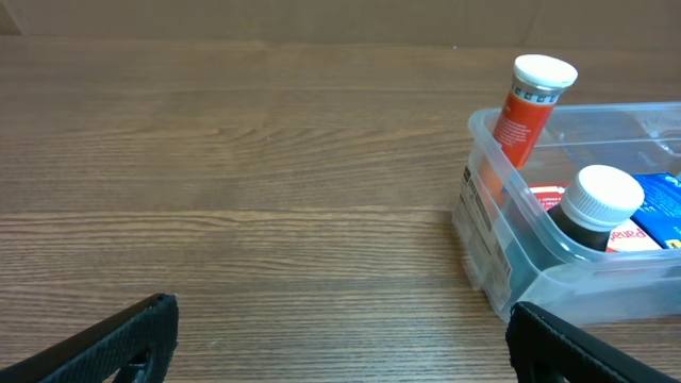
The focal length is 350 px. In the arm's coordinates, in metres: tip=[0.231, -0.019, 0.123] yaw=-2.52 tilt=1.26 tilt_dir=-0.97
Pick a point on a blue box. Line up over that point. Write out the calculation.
Blue box: at (655, 217)
Where the gripper would land: below the image
Error right in the image ≈ 0.251 m
Error up in the image ≈ 0.132 m
Image right, in the arm's axes = (cos(yaw), sin(yaw)) = (cos(-2.52), sin(-2.52)) = (-0.813, -0.582)
Image up, in the arm's axes = (-sin(yaw), cos(yaw)) = (0.582, -0.813)
Move = error right × image right + error up × image up = 0.251 × (-0.813, -0.582) + 0.132 × (0.582, -0.813) = (-0.127, -0.253) m
Goal = tip + move = (0.231, -0.019) + (-0.127, -0.253) = (0.104, -0.272) m
Length of the move = √((-0.127)² + (-0.253)²) = 0.283 m
Lined up before moving (within 0.02 m)? 0.283 ≥ 0.02, so no
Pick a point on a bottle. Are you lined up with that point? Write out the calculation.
Bottle: at (601, 200)
Where the gripper would land: below the image
Error right in the image ≈ 0.128 m
Error up in the image ≈ 0.071 m
Image right, in the arm's axes = (cos(yaw), sin(yaw)) = (cos(-2.52), sin(-2.52)) = (-0.813, -0.582)
Image up, in the arm's axes = (-sin(yaw), cos(yaw)) = (0.582, -0.813)
Move = error right × image right + error up × image up = 0.128 × (-0.813, -0.582) + 0.071 × (0.582, -0.813) = (-0.063, -0.132) m
Goal = tip + move = (0.231, -0.019) + (-0.063, -0.132) = (0.168, -0.151) m
Length of the move = √((-0.063)² + (-0.132)²) = 0.146 m
Lined up (within 0.02 m)? 0.146 ≥ 0.02, so no
